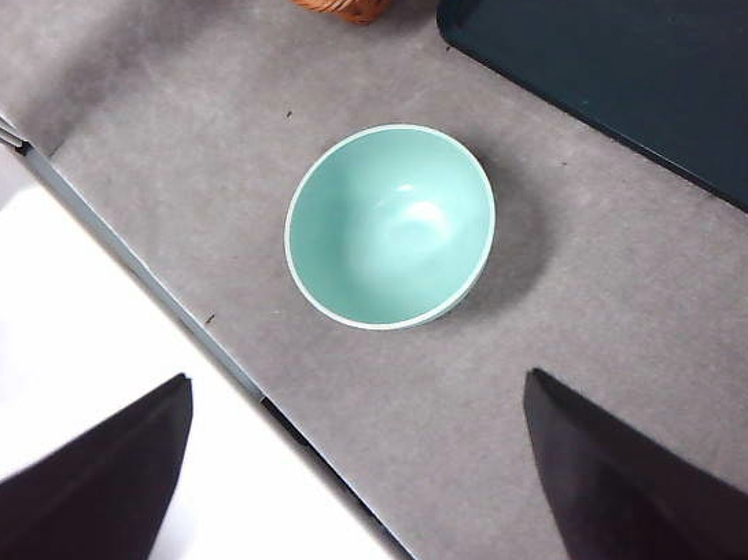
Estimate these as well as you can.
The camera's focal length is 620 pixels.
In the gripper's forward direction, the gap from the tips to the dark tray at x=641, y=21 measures 30.5 centimetres.
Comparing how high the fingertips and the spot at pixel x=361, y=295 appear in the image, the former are lower.
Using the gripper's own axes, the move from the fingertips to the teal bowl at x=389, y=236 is 1.9 centimetres right, 6.6 centimetres down and 26.2 centimetres forward.
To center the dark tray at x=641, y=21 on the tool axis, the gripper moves 17.6 centimetres right and 6.0 centimetres up.
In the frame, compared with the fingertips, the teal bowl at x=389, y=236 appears higher.
